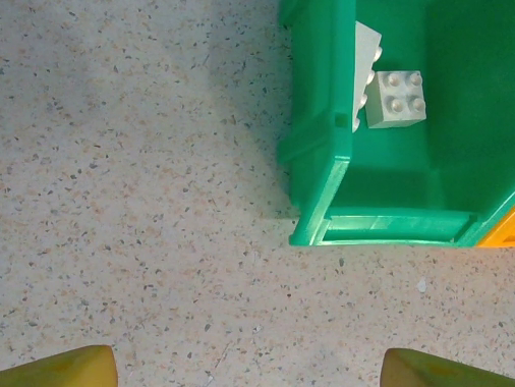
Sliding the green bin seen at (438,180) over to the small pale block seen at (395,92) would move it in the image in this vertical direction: up.
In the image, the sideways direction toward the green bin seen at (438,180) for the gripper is right.
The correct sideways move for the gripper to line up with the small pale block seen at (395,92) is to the right.
